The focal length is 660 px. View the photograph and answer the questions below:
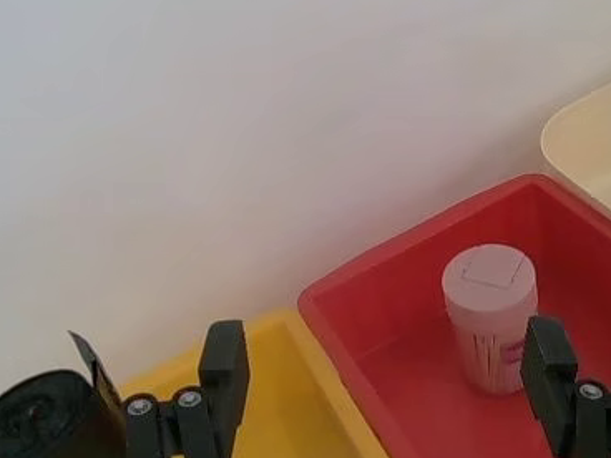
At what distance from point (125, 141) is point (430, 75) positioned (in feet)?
0.633

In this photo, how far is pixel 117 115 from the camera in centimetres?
36.2

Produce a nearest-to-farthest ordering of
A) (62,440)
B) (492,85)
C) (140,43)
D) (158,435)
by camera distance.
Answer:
(158,435) → (62,440) → (140,43) → (492,85)

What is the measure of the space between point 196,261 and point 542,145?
24.1 cm

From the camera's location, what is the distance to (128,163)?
0.377 m

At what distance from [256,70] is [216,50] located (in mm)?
25

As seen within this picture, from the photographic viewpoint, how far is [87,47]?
34.2cm

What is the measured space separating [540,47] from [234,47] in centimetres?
21.5

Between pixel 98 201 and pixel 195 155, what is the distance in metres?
0.059

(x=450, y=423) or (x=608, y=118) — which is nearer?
(x=450, y=423)

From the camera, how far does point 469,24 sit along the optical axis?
41.7 cm

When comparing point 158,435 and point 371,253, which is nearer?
point 158,435

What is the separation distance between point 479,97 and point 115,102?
235 millimetres

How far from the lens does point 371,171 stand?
1.448 ft

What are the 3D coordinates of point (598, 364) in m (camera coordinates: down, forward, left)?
(0.081, 0.371, -0.176)

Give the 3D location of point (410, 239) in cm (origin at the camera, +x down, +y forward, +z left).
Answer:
(0.7, 40.6, -6.6)

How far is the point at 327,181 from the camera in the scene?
16.99 inches

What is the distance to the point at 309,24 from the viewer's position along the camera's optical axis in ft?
1.241

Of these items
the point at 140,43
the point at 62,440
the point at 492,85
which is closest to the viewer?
the point at 62,440

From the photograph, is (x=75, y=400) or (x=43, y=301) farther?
(x=43, y=301)

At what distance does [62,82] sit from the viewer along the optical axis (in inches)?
13.59

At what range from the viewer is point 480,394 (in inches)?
15.08

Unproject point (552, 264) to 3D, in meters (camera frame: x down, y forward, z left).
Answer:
(0.024, 0.431, -0.168)
